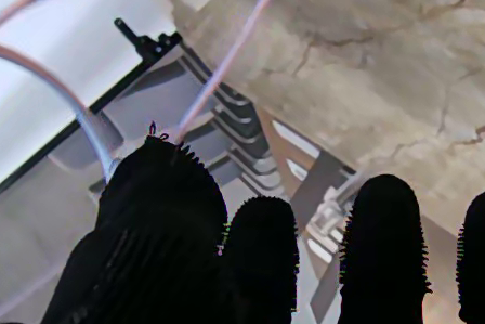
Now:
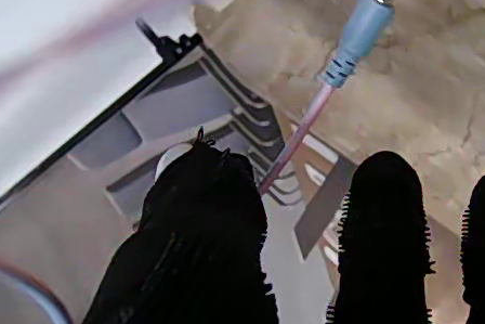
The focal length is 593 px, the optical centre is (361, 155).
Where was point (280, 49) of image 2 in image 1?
[260, 46]
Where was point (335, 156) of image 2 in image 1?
[316, 151]
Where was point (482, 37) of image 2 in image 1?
[450, 31]
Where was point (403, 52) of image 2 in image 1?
[377, 47]
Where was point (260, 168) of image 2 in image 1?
[243, 165]
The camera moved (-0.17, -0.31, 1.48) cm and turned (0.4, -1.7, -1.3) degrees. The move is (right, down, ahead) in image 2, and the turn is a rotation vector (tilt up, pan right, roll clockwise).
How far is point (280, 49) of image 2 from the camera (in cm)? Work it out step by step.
Match in image 1: (260, 46)
Lens distortion: small
Without the rotation = (260, 46) rotated by (-0.4, 1.7, 1.3) degrees = (281, 49)
Parallax in x = 281 - 280 = 1 px, too small to triangulate
Estimated depth: about 56.5 cm
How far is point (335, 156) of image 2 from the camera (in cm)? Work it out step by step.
Match in image 1: (316, 151)
Lens distortion: small
Without the rotation = (316, 151) rotated by (-0.4, 1.7, 1.3) degrees = (334, 154)
Parallax in y = 154 - 156 = -2 px, too small to triangulate
Estimated depth: about 80.4 cm
